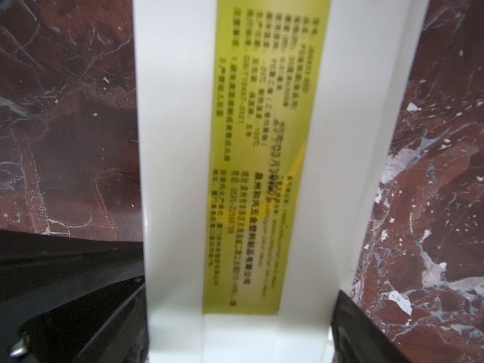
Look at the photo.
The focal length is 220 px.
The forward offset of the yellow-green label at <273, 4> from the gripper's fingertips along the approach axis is 1.2 cm.
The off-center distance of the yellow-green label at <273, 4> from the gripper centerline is 0.9 cm to the right.
